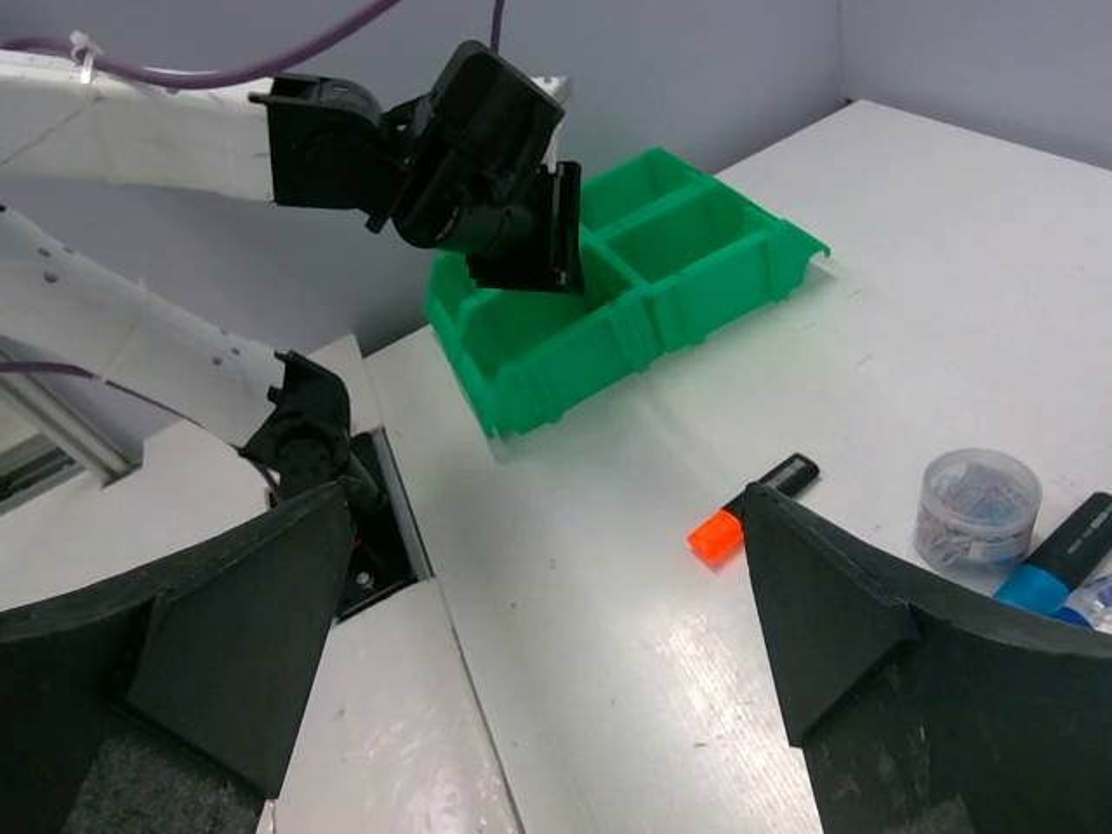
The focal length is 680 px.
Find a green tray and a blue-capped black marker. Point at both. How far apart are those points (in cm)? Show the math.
Green tray: pixel (654, 251), depth ≈ 67.0 cm
Blue-capped black marker: pixel (1079, 546), depth ≈ 37.7 cm
Difference in the image plane ≈ 31.0 cm
Depth difference = 67.0 − 37.7 = 29.3 cm
Straight-line distance = √(difference in the image plane² + depth difference²) = √(31.0² + 29.3²) = 42.7 cm
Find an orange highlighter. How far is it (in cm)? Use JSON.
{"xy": [720, 534], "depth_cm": 45.5}
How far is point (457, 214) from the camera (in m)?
0.404
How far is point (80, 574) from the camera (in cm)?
65.4
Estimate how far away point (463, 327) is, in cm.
63.7
